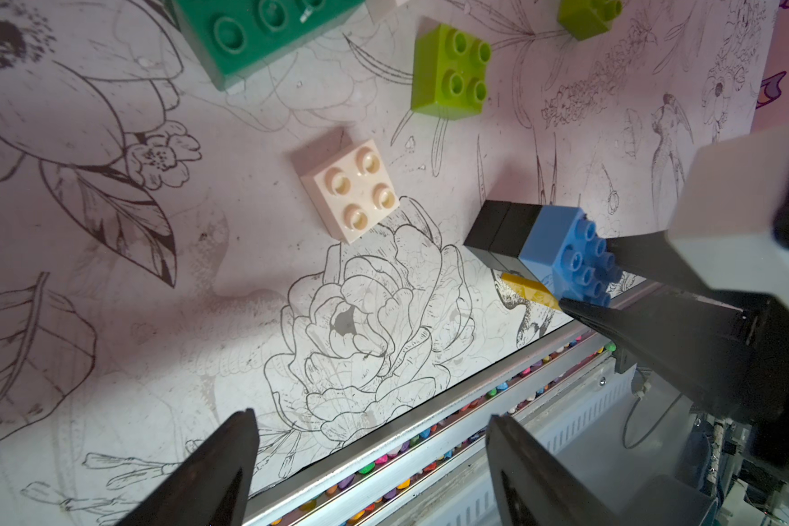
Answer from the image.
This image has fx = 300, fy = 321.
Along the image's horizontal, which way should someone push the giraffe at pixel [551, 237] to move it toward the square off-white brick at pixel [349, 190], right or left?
left
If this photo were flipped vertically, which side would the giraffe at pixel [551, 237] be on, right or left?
right
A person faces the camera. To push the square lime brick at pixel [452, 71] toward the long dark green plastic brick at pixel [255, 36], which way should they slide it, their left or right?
right
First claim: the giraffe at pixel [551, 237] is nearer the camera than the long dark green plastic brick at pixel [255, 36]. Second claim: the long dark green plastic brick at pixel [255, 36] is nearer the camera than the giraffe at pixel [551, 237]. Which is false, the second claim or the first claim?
the first claim
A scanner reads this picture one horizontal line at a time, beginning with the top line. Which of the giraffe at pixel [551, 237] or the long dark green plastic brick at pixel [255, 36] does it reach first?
the long dark green plastic brick
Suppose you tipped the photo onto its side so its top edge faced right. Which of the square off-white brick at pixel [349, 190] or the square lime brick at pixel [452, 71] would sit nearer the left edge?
the square off-white brick
